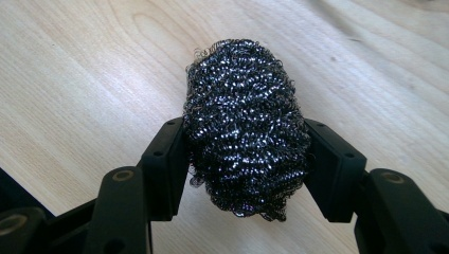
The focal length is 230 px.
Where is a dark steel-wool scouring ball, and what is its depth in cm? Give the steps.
Position in the image: (248, 140)
Edges: (246, 39), (246, 216)
Span in pixels = 216 - 39 = 177 px
Actual span ≈ 5.8 cm
Distance = focal length · actual span / span in pixels = 230 · 5.8 / 177 = 7.5 cm
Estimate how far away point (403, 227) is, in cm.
4.9
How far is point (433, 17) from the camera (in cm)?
12.6
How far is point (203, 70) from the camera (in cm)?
7.8
